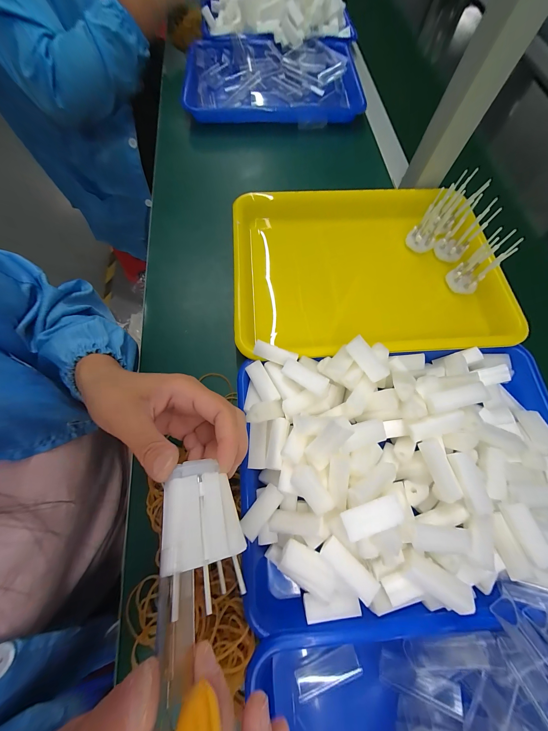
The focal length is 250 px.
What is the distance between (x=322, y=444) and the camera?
21.0cm

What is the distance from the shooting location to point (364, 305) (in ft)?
1.45

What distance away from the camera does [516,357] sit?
0.29 meters

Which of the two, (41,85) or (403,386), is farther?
(41,85)

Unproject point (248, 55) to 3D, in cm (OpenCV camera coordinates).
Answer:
(-5.3, -64.2, 51.8)

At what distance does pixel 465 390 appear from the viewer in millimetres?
217

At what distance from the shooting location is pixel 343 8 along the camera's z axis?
1.826ft

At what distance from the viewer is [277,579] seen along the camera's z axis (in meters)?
0.23

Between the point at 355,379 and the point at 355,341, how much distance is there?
0.04m

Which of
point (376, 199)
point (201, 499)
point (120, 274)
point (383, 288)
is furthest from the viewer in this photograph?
point (120, 274)

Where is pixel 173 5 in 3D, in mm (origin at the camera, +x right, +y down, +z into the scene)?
(-212, -759, 528)

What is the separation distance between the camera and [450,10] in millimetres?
1557

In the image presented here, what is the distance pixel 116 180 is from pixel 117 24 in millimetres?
307

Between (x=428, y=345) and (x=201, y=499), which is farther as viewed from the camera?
(x=428, y=345)

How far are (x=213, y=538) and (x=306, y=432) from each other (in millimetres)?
108

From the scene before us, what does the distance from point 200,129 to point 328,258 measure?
36.1 centimetres

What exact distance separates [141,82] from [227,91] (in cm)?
22.1

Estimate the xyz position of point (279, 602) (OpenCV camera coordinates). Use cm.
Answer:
(0.5, 20.9, 22.1)

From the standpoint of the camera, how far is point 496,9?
24.1 cm

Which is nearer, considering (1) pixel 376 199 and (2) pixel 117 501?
(2) pixel 117 501

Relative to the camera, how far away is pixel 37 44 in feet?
1.51

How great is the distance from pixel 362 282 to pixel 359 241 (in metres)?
0.07

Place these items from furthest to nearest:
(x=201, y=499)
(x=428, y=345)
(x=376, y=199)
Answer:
(x=376, y=199) → (x=428, y=345) → (x=201, y=499)
